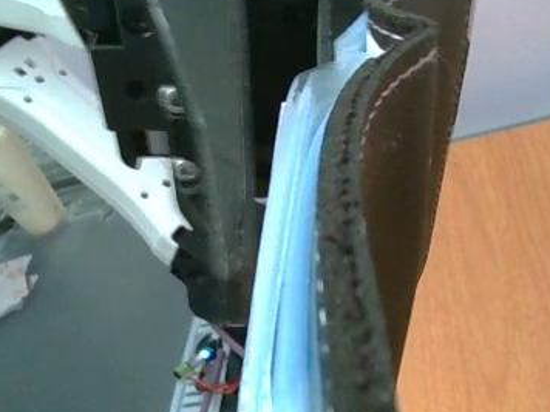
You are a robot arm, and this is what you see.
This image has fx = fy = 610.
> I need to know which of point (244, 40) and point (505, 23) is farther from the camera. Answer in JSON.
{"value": "point (505, 23)"}
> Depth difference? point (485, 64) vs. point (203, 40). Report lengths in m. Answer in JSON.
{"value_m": 0.555}
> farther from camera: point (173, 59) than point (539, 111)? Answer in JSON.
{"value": false}
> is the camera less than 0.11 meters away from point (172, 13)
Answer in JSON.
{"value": false}
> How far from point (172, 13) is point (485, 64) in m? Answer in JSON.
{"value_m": 0.620}
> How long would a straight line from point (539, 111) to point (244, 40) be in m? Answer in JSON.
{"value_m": 0.671}
